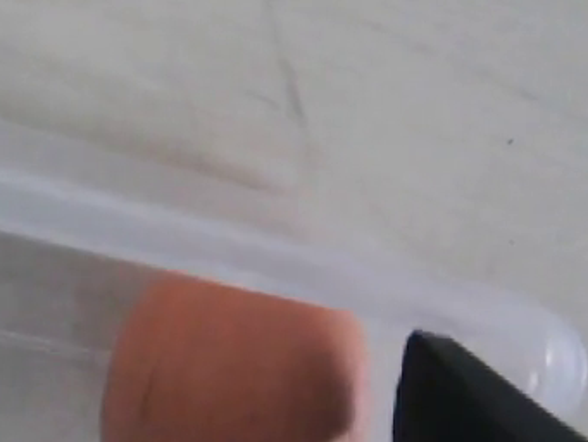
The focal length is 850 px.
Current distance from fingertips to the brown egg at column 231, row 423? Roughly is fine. Around 1 centimetre to the brown egg at column 231, row 423.
